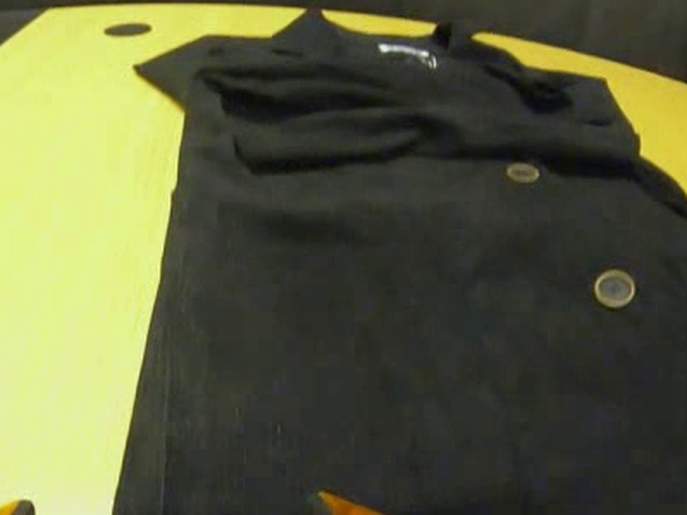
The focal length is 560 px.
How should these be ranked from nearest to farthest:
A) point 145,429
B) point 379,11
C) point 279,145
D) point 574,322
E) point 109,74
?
point 145,429 < point 574,322 < point 279,145 < point 109,74 < point 379,11

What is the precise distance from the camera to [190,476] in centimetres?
15.6

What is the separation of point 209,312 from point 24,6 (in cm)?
70.3

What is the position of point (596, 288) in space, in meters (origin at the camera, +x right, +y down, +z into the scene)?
(0.134, 0.016, 0.263)

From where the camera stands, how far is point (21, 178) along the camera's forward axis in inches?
10.65

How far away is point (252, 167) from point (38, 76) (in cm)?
24.9

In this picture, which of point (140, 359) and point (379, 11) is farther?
point (379, 11)

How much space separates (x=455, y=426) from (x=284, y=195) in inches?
6.23

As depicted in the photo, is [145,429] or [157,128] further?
[157,128]

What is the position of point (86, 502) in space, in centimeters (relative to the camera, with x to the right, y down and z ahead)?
(-7.6, 9.0, 14.4)

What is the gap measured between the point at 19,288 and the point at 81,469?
103mm

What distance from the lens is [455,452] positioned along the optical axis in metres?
0.180

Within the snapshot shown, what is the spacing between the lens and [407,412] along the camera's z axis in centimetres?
19.1

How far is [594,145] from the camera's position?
0.366 m

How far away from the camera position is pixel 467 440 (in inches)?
7.29

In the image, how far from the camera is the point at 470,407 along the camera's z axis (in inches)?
7.77

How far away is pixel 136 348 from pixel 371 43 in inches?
17.12

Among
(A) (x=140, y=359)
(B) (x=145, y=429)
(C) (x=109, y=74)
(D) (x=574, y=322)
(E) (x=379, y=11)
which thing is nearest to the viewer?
(B) (x=145, y=429)

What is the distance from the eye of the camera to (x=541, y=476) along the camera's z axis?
176 millimetres

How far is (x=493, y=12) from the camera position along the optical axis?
75.4cm

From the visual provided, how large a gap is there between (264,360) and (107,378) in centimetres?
6.0

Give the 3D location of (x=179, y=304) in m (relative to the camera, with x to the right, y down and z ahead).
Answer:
(-0.066, 0.022, 0.214)

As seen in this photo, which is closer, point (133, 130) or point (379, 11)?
point (133, 130)
